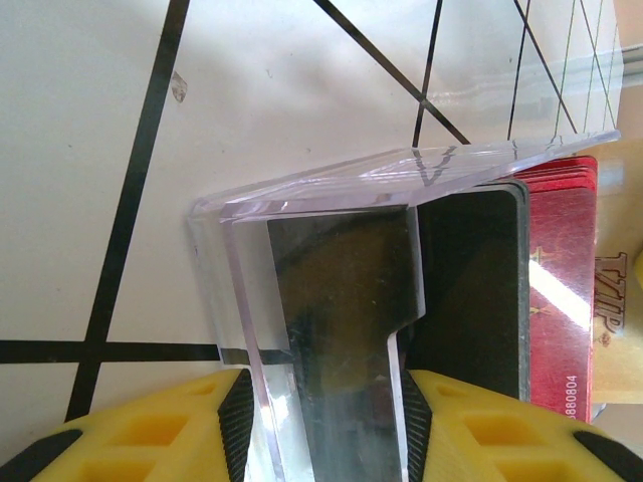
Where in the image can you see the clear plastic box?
[302, 201]

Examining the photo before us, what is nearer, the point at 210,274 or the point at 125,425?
the point at 125,425

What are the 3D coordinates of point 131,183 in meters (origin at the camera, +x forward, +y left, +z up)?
(0.078, 0.037, 0.012)

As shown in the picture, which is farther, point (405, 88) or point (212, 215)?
point (405, 88)

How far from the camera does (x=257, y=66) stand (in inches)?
3.87

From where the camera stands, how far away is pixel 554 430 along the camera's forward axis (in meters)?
0.06

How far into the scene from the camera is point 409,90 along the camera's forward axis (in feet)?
0.49

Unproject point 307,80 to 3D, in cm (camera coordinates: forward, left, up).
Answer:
(11.1, 0.3, 4.6)

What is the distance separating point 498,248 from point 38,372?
89 mm

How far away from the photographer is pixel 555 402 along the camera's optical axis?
113mm

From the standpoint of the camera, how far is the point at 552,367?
110 millimetres

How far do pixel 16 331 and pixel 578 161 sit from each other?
0.423 feet

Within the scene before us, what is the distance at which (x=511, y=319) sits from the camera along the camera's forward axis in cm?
8.4

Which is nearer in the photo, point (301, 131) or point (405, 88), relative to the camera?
point (301, 131)

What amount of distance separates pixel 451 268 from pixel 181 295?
2.33 inches

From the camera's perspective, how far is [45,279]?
69mm

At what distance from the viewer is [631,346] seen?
129mm

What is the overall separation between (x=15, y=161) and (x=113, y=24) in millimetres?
31
